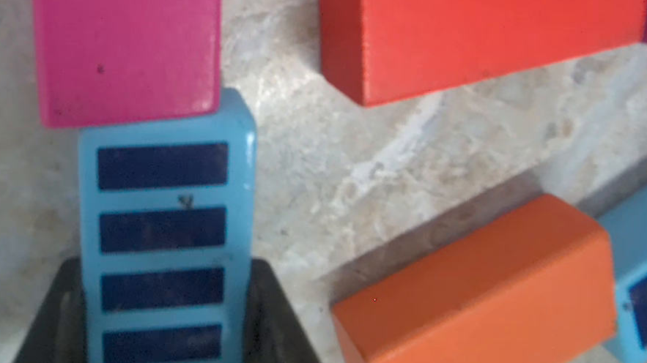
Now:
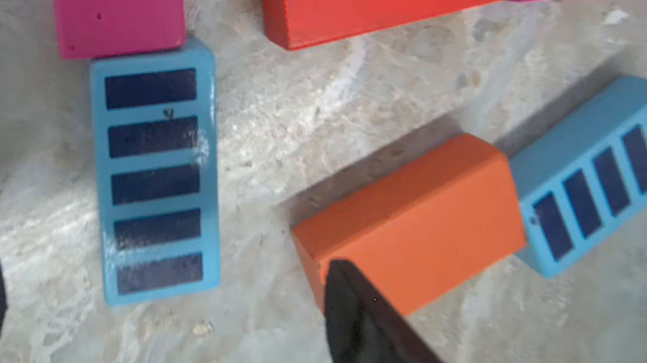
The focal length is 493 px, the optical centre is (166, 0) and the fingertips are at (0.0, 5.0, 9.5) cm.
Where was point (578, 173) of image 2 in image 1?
out of view
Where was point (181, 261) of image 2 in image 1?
out of view
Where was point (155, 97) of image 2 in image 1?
[168, 178]
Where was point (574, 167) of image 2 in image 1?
out of view
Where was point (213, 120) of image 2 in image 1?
[253, 202]
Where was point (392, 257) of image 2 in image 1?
[461, 354]
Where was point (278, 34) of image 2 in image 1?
[347, 81]
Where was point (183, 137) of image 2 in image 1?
[204, 233]
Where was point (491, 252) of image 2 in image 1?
[575, 343]
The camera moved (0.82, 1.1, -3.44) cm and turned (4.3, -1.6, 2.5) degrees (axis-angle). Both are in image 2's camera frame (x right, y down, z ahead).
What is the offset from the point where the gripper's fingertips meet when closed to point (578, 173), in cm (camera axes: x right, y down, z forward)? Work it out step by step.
Match in image 1: out of view, so can't triangulate
Depth ≈ 14.2 cm
Right of the camera ≈ 11.9 cm
Down from the camera ≈ 4.7 cm
From the fingertips = (right, down, depth) - fingertips = (11.9, 4.7, 14.2) - (0.0, 5.0, 9.5) = (11.9, -0.3, 4.7) cm
Would the fingertips close on that exact spot? no
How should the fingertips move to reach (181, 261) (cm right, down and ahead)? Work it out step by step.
Match in image 1: out of view, so can't triangulate
Depth ≈ 12.0 cm
Right of the camera ≈ 0.4 cm
Down from the camera ≈ 6.0 cm
From the fingertips = (right, down, depth) - fingertips = (0.4, 6.0, 12.0) - (0.0, 5.0, 9.5) = (0.4, 1.0, 2.5) cm
Would the fingertips close on that exact spot? no
